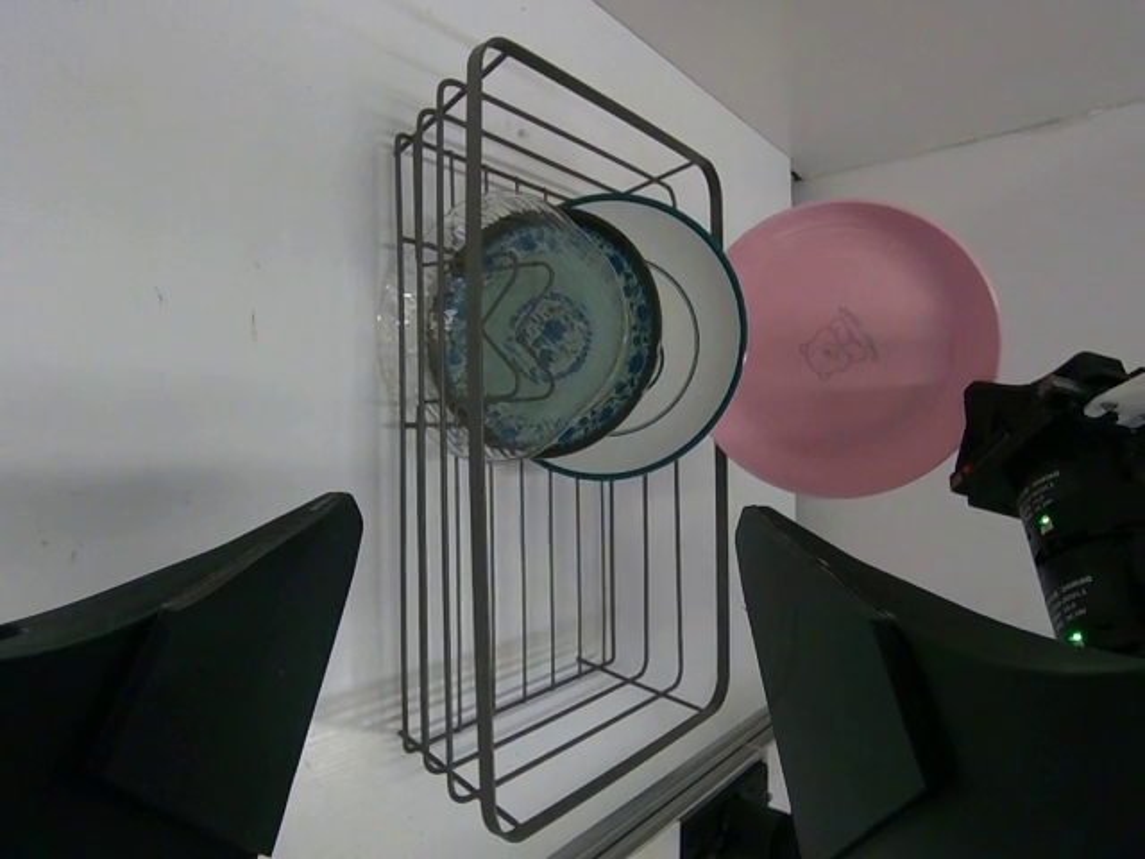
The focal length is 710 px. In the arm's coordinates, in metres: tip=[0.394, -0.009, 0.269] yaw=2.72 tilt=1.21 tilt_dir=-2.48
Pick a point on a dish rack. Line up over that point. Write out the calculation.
Dish rack: pixel (566, 654)
Spot straight below the gripper: (114, 503)
Error right in the image: about 0.322 m
Error up in the image: about -0.116 m
Image right, in the arm's axes = (cos(yaw), sin(yaw)) = (cos(2.72), sin(2.72)) = (-0.912, 0.409)
Image up, in the arm's axes = (-sin(yaw), cos(yaw)) = (-0.409, -0.912)
Move = error right * image right + error up * image up = 0.322 * (-0.912, 0.409) + (-0.116) * (-0.409, -0.912) = (-0.246, 0.237) m
Goal = tip + move = (0.394, -0.009) + (-0.246, 0.237) = (0.148, 0.228) m
Length of the move = sqrt((-0.246)^2 + 0.237^2) = 0.342 m
Lined up to begin with (within 0.02 m)? 0.342 >= 0.02, so no
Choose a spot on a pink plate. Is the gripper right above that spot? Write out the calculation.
Pink plate: pixel (872, 312)
Spot straight below the gripper: (114, 503)
Error right in the image: about 0.375 m
Error up in the image: about 0.132 m
Image right, in the arm's axes = (cos(yaw), sin(yaw)) = (cos(2.72), sin(2.72)) = (-0.912, 0.409)
Image up, in the arm's axes = (-sin(yaw), cos(yaw)) = (-0.409, -0.912)
Move = error right * image right + error up * image up = 0.375 * (-0.912, 0.409) + 0.132 * (-0.409, -0.912) = (-0.396, 0.033) m
Goal = tip + move = (0.394, -0.009) + (-0.396, 0.033) = (-0.002, 0.024) m
Length of the move = sqrt((-0.396)^2 + 0.033^2) = 0.397 m
Lined up (within 0.02 m)? 0.397 >= 0.02, so no
